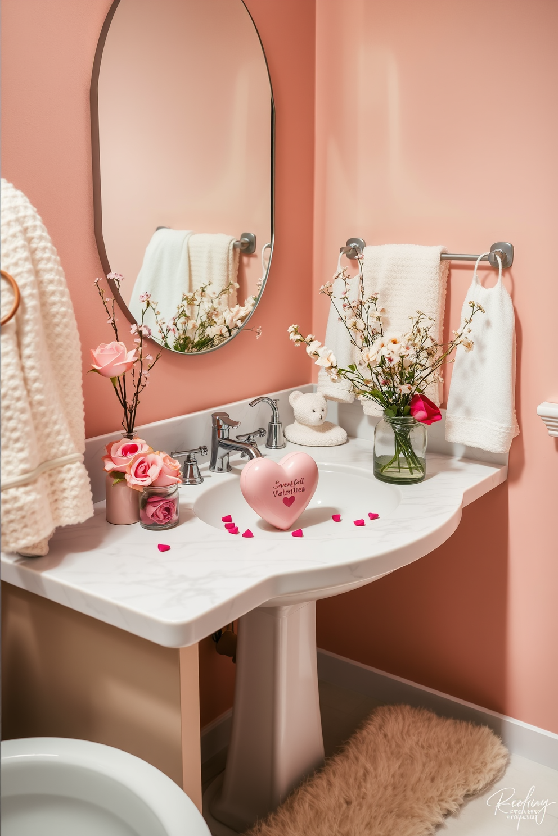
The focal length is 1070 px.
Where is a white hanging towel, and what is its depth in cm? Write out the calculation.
Pixel: (484, 373)
Endpoints: (479, 446), (496, 256)
Size in the image = √((496 − 479)² + (446 − 256)²) = 191 px
Physical size ≈ 41.2 cm
Depth = focal length × physical size / size in the image = 1070 × 41.2 / 191 = 230.8 cm
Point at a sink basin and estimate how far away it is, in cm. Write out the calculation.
Pixel: (319, 510)
Endpoints: (195, 510), (399, 498)
Size in the image = √((399 − 195)² + (510 − 498)²) = 204 px
Physical size ≈ 42.8 cm
Depth = focal length × physical size / size in the image = 1070 × 42.8 / 204 = 224.5 cm
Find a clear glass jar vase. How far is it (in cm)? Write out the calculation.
Pixel: (400, 450)
Endpoints: (398, 416), (401, 484)
Size in the image = √((401 − 398)² + (484 − 416)²) = 68 px
Physical size ≈ 14.3 cm
Depth = focal length × physical size / size in the image = 1070 × 14.3 / 68 = 225.0 cm
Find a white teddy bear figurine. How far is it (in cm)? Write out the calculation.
Pixel: (312, 422)
Endpoints: (290, 394), (331, 446)
Size in the image = √((331 − 290)² + (446 − 394)²) = 66 px
Physical size ≈ 15.5 cm
Depth = focal length × physical size / size in the image = 1070 × 15.5 / 66 = 251.3 cm
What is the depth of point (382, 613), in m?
2.670
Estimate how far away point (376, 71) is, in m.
2.448
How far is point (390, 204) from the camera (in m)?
2.479
